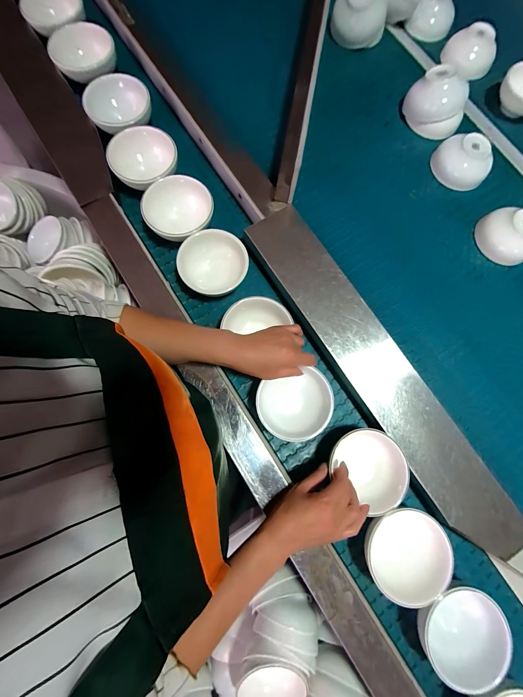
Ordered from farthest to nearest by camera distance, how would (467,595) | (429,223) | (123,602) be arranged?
1. (429,223)
2. (467,595)
3. (123,602)

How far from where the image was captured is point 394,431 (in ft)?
1.330

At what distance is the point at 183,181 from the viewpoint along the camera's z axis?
455 mm

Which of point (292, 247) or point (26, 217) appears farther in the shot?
point (26, 217)

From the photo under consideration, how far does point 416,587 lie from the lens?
35.6 cm

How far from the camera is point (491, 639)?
13.89 inches

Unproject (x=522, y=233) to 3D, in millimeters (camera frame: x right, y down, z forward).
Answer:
(475, -210, 485)

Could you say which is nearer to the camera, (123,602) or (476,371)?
(123,602)

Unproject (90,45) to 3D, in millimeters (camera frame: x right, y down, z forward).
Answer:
(-332, -589, 517)

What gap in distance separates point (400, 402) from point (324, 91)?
2.205ft

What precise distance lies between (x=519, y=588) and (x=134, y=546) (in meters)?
0.568

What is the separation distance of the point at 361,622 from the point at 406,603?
0.064 metres

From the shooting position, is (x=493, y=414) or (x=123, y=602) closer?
(x=123, y=602)

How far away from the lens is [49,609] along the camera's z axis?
14.2cm

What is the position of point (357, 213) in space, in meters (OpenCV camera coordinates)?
(0.185, -0.261, 0.515)

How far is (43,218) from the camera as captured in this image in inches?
24.32

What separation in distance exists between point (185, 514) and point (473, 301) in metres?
0.581

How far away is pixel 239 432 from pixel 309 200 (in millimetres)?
454

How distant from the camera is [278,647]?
0.436 meters

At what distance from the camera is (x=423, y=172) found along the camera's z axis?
55.6 cm

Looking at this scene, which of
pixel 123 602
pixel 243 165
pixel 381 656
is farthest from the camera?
pixel 243 165

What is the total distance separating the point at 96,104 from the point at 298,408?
0.681 meters

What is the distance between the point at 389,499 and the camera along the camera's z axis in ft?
1.237
